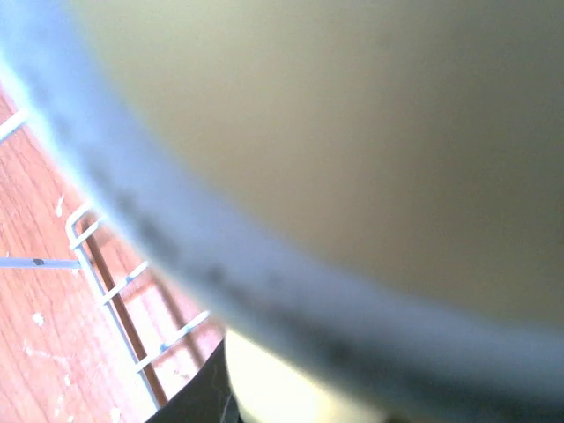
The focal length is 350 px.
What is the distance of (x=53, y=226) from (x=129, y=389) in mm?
85

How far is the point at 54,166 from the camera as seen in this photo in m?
0.17

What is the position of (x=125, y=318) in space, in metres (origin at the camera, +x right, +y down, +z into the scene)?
(-0.064, 0.045, 0.142)

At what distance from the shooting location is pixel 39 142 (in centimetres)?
17.8

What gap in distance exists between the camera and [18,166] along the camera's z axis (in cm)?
17.8

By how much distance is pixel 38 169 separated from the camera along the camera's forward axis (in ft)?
0.57

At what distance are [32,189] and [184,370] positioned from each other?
0.12 metres

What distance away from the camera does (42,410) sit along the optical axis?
0.465 feet

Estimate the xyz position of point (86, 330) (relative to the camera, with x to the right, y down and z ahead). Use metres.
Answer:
(-0.083, 0.051, 0.145)

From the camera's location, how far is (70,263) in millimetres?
155

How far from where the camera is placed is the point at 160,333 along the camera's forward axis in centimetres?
13.6

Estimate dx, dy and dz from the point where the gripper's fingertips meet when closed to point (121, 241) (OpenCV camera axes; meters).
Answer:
(-0.072, -0.019, 0.055)

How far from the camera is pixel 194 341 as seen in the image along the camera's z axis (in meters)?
0.13

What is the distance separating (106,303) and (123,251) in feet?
0.07

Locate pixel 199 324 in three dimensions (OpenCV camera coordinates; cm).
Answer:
(-3.2, 4.4, 13.3)

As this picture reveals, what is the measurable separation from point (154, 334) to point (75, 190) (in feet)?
0.27

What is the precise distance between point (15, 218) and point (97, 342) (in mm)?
80

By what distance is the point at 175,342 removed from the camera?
0.438ft
